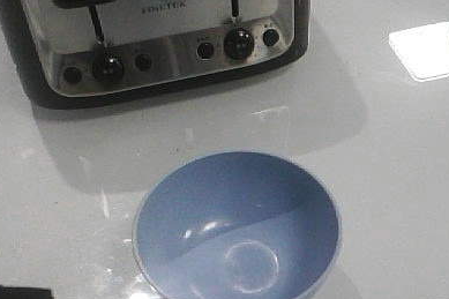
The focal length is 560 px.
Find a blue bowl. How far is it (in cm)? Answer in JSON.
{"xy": [238, 229], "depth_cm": 42.8}
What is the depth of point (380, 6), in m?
0.617
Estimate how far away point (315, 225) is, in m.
0.390
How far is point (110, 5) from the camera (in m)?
0.453
